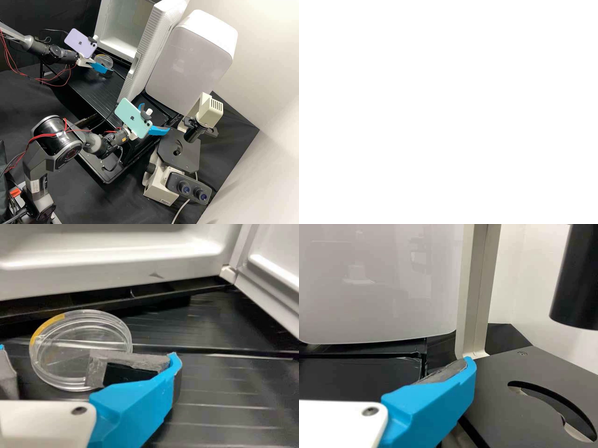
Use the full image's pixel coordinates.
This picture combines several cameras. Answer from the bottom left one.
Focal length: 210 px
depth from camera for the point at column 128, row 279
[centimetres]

26.7

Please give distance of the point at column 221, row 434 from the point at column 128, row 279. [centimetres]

19.9

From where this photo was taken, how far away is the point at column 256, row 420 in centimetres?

18.4

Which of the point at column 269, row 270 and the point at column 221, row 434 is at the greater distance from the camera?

point at column 269, row 270

